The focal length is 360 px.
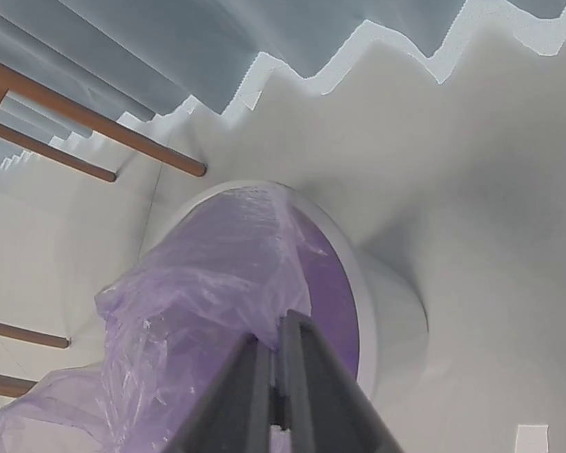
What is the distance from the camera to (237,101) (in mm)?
673

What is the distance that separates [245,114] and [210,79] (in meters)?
0.094

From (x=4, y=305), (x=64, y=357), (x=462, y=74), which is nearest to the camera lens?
(x=462, y=74)

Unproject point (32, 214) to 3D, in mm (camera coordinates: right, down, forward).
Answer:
(-918, -7, 1167)

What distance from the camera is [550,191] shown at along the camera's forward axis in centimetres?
34.2

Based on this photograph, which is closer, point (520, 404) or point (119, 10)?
point (520, 404)

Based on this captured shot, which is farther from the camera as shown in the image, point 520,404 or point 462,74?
point 462,74

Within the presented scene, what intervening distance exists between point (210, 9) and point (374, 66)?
0.956 feet

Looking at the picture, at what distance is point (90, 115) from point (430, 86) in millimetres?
503

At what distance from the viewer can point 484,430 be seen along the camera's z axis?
33.1 cm

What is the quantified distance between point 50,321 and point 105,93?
2.123ft

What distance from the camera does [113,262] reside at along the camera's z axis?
777mm

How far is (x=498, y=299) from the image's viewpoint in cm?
35.7

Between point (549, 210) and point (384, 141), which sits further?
point (384, 141)

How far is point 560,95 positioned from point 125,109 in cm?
78.5

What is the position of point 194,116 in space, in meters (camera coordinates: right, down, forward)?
(-0.195, -0.235, 0.744)

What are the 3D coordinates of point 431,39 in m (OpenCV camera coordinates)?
(0.198, -0.238, 0.405)

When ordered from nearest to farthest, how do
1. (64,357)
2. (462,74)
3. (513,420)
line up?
(513,420) → (462,74) → (64,357)

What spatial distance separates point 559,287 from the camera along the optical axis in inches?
12.63

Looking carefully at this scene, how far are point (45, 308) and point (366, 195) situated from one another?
0.952 meters

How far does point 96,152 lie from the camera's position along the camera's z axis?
0.981 meters

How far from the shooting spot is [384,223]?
45.2 cm

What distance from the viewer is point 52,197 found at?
1.088 metres
